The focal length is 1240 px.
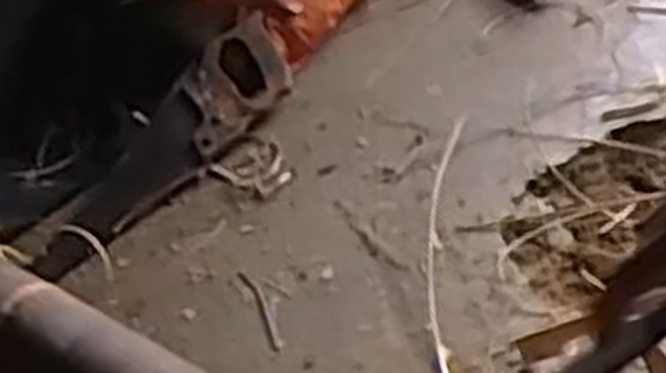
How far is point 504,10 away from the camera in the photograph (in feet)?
4.91

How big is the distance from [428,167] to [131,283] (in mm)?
327

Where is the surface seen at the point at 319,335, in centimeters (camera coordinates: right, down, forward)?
(-1.1, 13.9, 118.4)

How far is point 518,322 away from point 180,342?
1.042ft

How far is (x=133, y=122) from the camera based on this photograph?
4.648 ft

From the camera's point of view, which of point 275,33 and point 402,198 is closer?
point 402,198

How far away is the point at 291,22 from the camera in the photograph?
1.48 metres

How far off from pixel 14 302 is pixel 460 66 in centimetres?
73.7

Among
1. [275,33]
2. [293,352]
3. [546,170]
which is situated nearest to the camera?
[293,352]

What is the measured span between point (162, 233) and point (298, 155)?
0.554ft

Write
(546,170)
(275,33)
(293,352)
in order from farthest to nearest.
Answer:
(275,33) > (546,170) > (293,352)

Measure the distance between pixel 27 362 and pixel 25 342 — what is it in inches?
0.60

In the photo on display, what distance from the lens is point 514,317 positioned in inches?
45.71

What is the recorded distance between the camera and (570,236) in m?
1.24

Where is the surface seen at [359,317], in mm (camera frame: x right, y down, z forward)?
(26, 124, 1193)

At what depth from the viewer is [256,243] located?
1.28 meters

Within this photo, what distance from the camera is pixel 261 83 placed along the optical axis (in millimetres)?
1424

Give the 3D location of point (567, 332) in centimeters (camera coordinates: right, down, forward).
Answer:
(20.8, 13.0, 109.9)

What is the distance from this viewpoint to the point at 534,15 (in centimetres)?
148.6

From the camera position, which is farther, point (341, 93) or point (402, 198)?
point (341, 93)

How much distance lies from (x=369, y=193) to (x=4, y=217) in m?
0.40

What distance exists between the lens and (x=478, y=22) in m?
1.48
